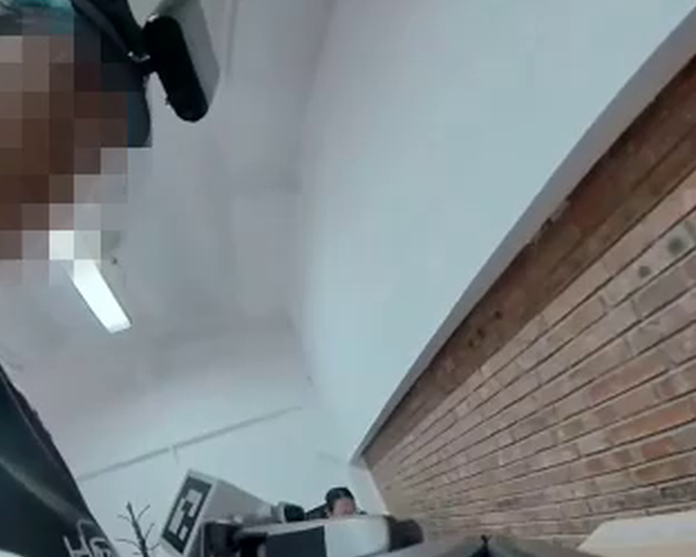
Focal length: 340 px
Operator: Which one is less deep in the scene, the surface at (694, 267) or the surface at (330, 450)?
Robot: surface at (694, 267)
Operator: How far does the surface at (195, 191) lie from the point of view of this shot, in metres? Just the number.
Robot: 2.53
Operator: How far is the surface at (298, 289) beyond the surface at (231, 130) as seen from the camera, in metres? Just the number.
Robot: 0.95
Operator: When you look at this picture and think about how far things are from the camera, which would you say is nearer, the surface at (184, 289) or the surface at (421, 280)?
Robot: surface at (421, 280)
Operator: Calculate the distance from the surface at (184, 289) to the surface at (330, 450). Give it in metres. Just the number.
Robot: 2.01
